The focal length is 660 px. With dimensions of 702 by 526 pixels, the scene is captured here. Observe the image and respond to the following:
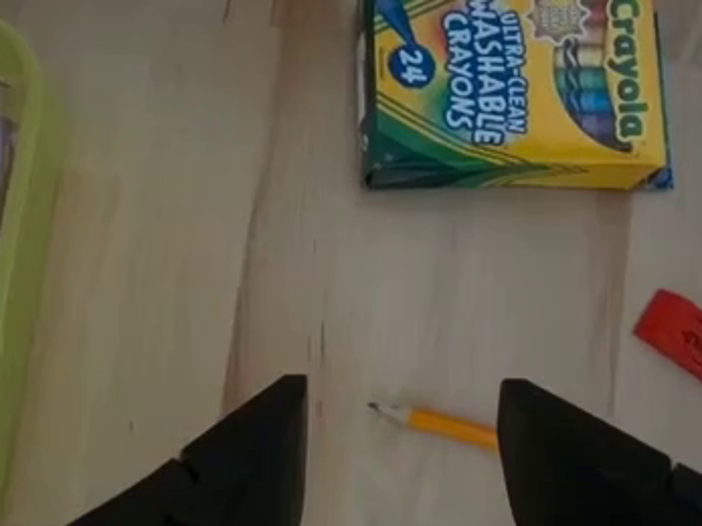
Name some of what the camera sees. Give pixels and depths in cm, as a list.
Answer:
- crayon box [514,79]: 22.6 cm
- orange pencil [435,423]: 22.1 cm

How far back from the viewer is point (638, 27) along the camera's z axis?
0.751 feet

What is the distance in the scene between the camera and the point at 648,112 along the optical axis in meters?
0.22

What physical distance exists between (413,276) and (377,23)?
0.282 feet

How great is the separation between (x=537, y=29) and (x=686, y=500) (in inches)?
7.82

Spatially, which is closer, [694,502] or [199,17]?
[694,502]

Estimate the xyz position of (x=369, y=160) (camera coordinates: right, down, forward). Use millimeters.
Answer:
(6, -34, 219)

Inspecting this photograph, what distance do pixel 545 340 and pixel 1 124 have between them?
0.20 metres

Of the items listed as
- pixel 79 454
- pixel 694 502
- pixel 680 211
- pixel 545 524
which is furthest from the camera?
pixel 680 211

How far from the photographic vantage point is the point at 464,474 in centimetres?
22.2

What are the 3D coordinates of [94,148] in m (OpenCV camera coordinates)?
(-0.088, -0.039, 0.226)

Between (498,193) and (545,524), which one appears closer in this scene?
(545,524)

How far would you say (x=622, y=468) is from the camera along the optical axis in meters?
0.07

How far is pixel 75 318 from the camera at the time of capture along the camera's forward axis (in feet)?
0.71

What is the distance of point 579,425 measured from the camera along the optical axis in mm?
84

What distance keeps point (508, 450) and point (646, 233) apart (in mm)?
171

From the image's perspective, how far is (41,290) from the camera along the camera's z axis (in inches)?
8.52

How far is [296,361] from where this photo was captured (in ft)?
0.73
